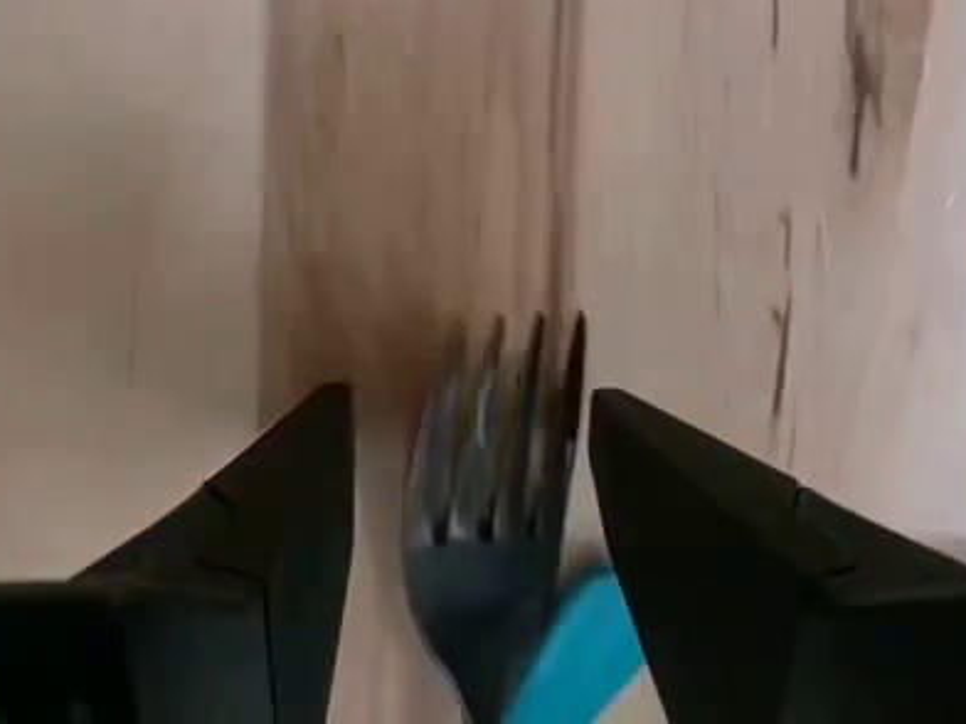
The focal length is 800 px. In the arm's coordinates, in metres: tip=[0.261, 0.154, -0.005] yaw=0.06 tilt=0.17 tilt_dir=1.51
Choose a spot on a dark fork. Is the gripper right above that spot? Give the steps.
Dark fork: at (496, 439)
Going straight down, the gripper lands at: (489, 400)
Gap right in the image: about 0.001 m
Gap up in the image: about -0.006 m
Image right, in the arm's axes = (cos(yaw), sin(yaw)) = (cos(0.06), sin(0.06)) = (0.998, 0.060)
Image up, in the arm's axes = (-sin(yaw), cos(yaw)) = (-0.060, 0.998)
Move = gap right * image right + gap up * image up = 0.001 * (0.998, 0.060) + (-0.006) * (-0.060, 0.998) = (0.001, -0.006) m
Target = tip + move = (0.261, 0.154) + (0.001, -0.006) = (0.262, 0.148) m
Distance to move = sqrt(0.001^2 + (-0.006)^2) = 0.006 m
Lined up (within 0.02 m)? 0.006 < 0.02, so yes
